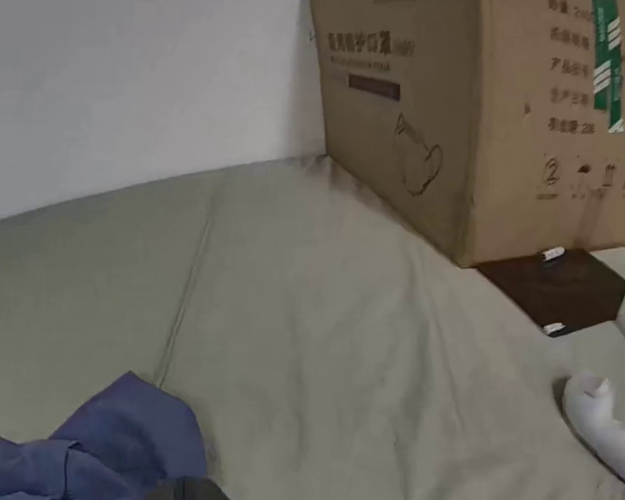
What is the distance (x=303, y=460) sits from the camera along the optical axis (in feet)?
0.949

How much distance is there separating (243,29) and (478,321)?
806 millimetres

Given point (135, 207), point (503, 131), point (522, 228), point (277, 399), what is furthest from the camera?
point (135, 207)

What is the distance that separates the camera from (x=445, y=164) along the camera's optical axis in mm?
569

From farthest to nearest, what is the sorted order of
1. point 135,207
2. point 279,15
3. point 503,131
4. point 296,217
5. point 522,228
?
1. point 279,15
2. point 135,207
3. point 296,217
4. point 522,228
5. point 503,131

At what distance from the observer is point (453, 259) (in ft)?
1.902

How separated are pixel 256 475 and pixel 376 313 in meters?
0.240

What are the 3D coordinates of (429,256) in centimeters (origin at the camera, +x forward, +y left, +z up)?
(58.5, -17.4, -0.5)

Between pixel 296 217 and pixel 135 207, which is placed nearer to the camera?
pixel 296 217

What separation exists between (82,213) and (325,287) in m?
0.603

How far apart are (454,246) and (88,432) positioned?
52.1 centimetres

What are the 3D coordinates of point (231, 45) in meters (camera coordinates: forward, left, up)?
(0.880, 0.158, 0.494)

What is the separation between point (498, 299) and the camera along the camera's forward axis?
1.620ft

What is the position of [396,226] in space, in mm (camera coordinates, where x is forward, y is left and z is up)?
(672, -142, 42)

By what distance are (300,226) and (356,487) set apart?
0.451 metres

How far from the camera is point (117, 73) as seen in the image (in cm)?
81.1

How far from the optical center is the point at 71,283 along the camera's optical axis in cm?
51.9

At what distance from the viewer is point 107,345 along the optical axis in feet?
1.310

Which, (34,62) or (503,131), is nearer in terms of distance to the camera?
(503,131)

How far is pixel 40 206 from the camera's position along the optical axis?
867 mm

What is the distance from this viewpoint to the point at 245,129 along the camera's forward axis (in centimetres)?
98.2

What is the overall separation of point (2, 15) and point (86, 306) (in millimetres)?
771

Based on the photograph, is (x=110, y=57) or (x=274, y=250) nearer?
(x=274, y=250)
